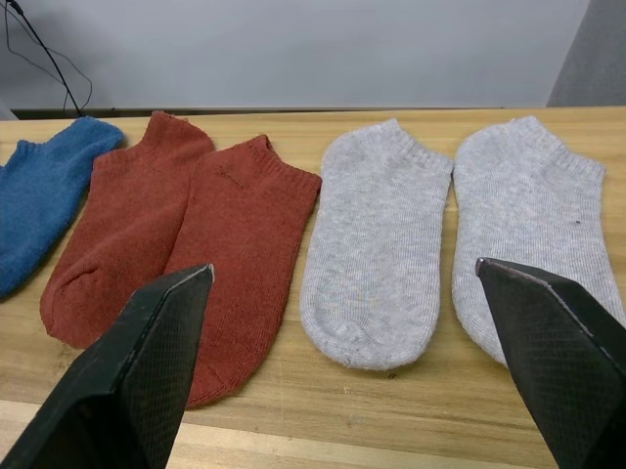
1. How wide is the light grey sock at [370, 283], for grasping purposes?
0.079 metres.
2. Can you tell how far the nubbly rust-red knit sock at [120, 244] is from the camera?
0.251 metres.
